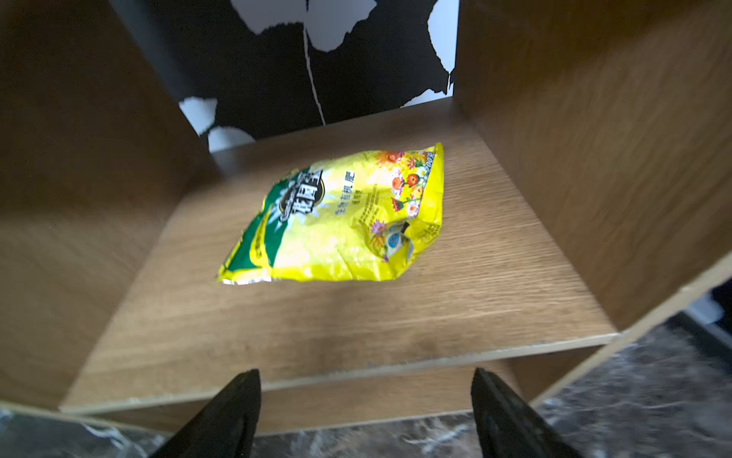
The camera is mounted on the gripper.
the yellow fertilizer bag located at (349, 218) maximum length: 14.1 centimeters
